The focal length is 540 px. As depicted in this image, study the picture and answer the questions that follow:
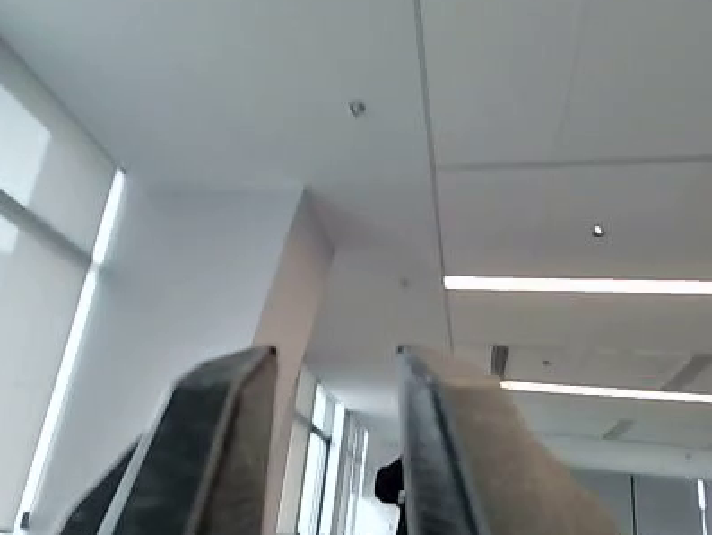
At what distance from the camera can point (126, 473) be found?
0.06 metres

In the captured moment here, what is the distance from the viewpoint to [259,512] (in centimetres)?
7.5

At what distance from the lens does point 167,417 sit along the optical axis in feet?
0.21

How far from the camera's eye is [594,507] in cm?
6.5

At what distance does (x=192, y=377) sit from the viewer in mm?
73

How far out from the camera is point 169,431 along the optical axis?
63mm

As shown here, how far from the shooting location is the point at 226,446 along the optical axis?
6.3 cm

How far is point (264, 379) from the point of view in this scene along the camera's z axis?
8.1 centimetres

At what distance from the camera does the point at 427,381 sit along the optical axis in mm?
74
